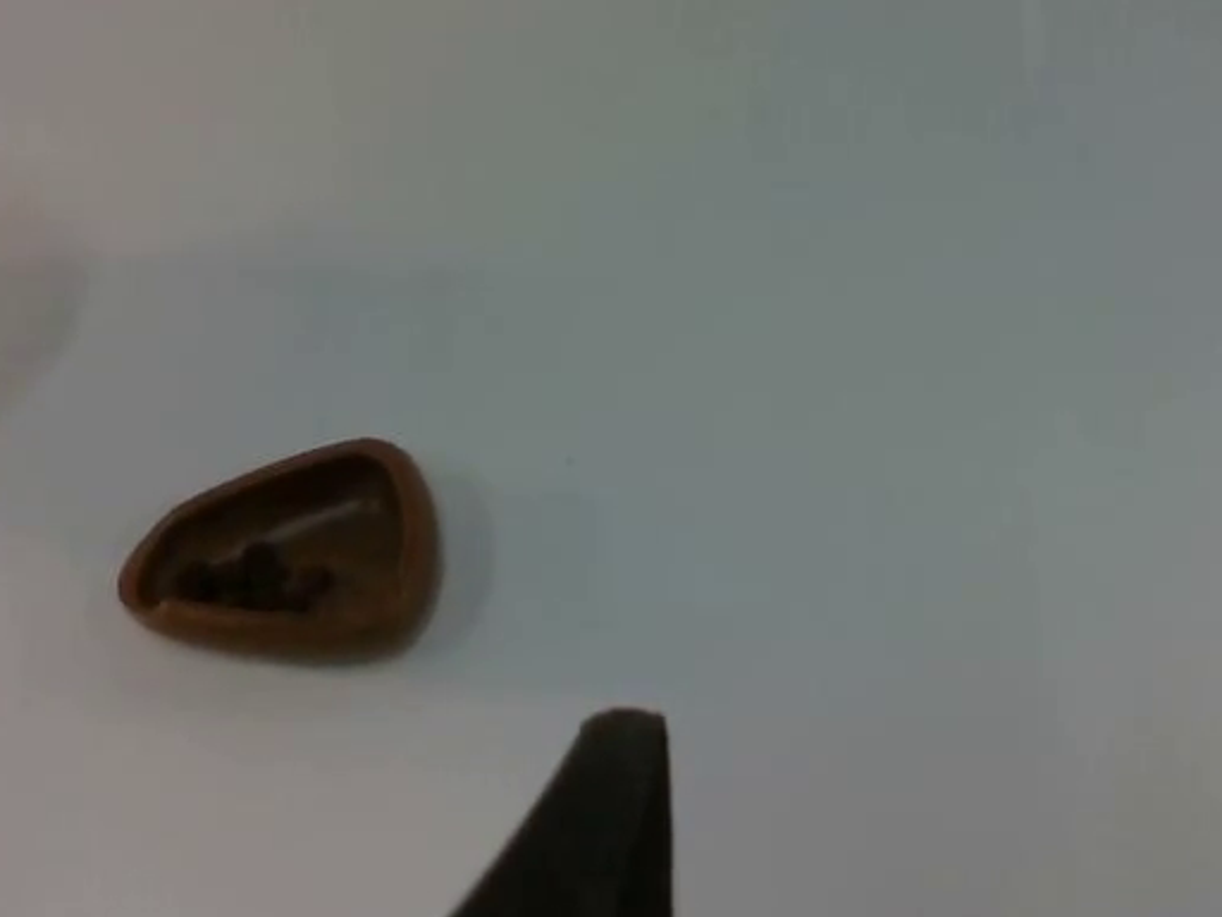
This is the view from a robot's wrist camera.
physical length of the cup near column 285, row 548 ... 9.3 centimetres
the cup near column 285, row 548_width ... 6.2 centimetres
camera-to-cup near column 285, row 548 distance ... 46.0 centimetres
